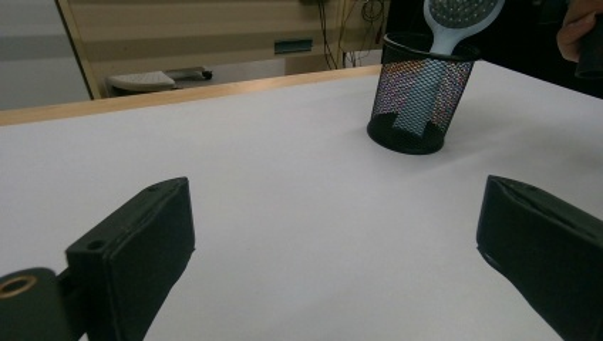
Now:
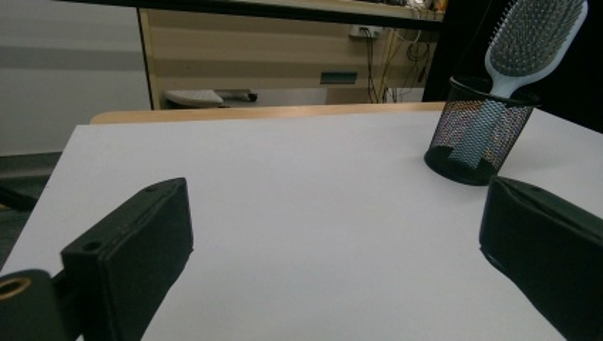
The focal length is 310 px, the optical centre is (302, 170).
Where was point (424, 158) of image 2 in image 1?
[367, 129]
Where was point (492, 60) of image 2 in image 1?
[432, 10]
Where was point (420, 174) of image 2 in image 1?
[363, 147]
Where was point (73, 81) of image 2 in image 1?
out of view
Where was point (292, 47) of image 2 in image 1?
[238, 17]
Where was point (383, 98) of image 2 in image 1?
[342, 64]
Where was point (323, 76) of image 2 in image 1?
[277, 45]
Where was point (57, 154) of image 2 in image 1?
out of view
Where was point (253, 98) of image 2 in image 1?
[208, 76]
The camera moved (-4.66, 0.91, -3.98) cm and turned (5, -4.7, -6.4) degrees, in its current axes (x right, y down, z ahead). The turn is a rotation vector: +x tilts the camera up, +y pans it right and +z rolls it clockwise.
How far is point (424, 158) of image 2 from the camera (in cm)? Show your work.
Match in image 1: (367, 129)
Lens distortion: small
Corrected for the turn = (367, 129) rotated by (-5, 4.7, 6.4) degrees = (396, 165)
Disparity in x = 396 - 424 = -28 px
Pixels from centre = 396 - 302 = 94 px
Depth = (focal length × move right - pixels from centre × move ahead) / disparity = (310 × (-4.66) - 94 × (-3.98)) / (-28) = (-1444.6 - (-374.12)) / (-28) = -1070.48 / (-28) = 38.2 cm
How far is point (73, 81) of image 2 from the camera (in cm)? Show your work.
Match in image 1: out of view, so can't triangulate
Depth by eye ≈ 114.7 cm
